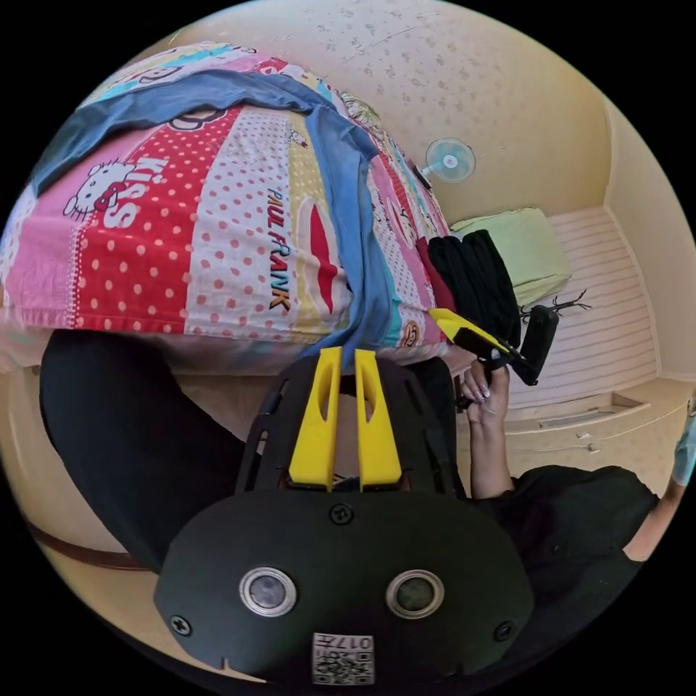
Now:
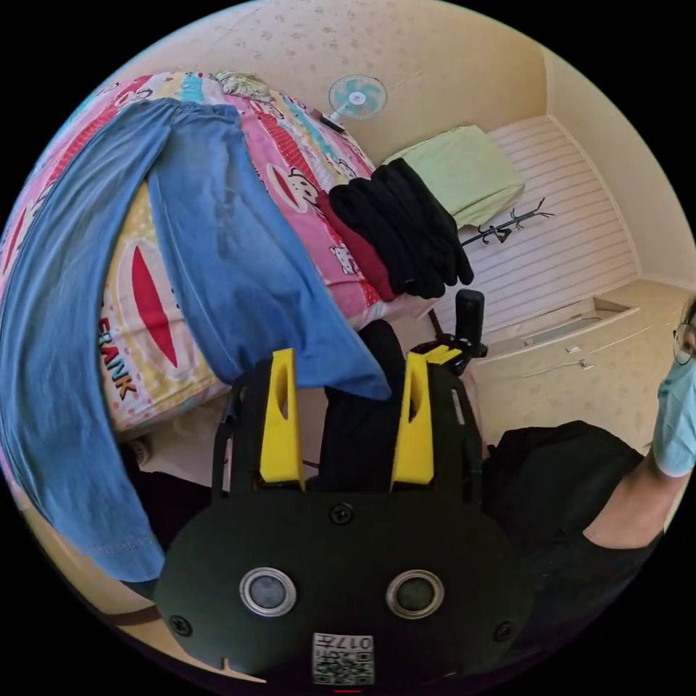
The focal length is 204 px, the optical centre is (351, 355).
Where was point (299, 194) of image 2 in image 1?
[407, 233]
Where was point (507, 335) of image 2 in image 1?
[524, 416]
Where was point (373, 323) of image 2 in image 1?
[435, 358]
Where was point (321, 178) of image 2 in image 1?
[418, 225]
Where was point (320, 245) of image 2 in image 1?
[420, 279]
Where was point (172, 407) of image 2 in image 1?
[301, 343]
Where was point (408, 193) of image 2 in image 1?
[489, 261]
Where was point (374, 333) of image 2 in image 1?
[436, 366]
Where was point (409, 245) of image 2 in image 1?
[481, 302]
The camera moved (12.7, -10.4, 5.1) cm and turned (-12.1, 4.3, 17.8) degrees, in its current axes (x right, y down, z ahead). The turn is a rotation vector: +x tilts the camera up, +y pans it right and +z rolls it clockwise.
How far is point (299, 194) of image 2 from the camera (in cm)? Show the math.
Match in image 1: (407, 233)
Lens distortion: too large to triangulate
Depth ≈ 41.9 cm
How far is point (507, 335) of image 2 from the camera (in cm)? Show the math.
Match in image 1: (524, 416)
Lens distortion: too large to triangulate
Depth ≈ 217.0 cm
